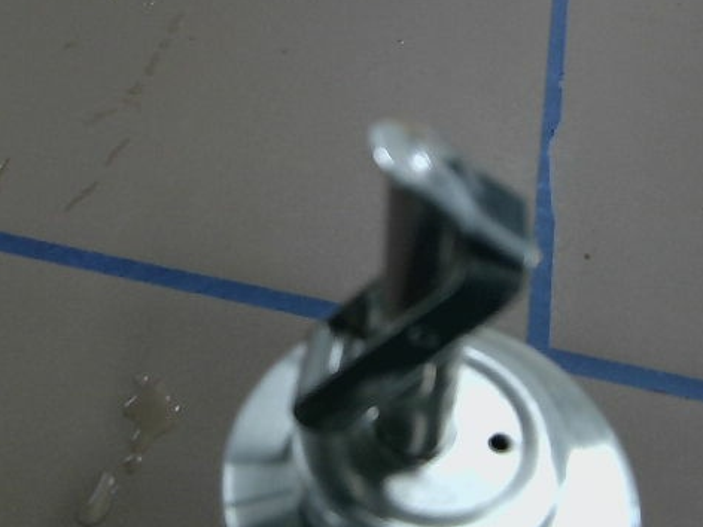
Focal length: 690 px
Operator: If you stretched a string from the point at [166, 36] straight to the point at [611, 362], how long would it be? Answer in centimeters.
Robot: Looks like 29.9 centimeters.
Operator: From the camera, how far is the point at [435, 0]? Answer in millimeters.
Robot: About 430 millimeters.
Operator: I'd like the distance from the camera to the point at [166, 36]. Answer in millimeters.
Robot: Roughly 398 millimeters from the viewpoint.
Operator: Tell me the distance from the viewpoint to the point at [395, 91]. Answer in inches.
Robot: Close to 15.2 inches.
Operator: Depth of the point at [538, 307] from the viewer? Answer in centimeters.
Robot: Close to 32.0 centimeters.
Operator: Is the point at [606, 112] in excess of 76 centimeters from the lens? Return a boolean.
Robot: False
